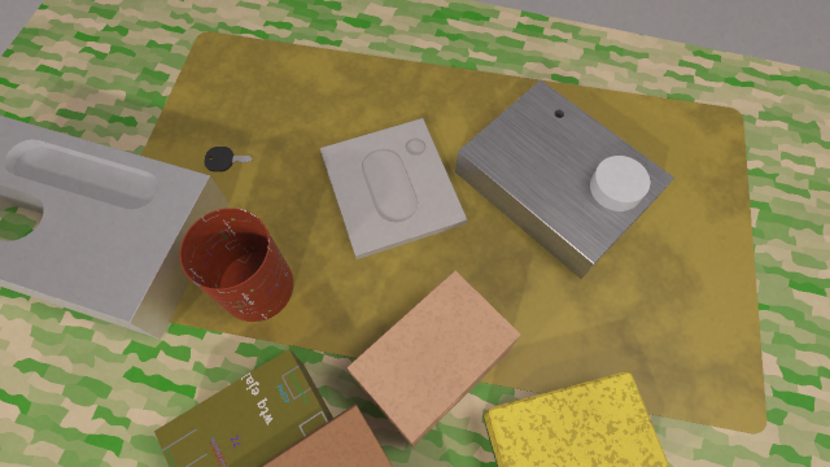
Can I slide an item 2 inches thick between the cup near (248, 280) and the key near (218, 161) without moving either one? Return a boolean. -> true
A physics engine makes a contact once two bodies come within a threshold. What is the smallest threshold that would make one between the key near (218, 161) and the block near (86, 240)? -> 1 inch
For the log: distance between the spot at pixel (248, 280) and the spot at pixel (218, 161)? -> 7 inches
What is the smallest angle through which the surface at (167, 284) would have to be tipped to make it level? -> 90°
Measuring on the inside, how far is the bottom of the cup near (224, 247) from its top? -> 3 inches
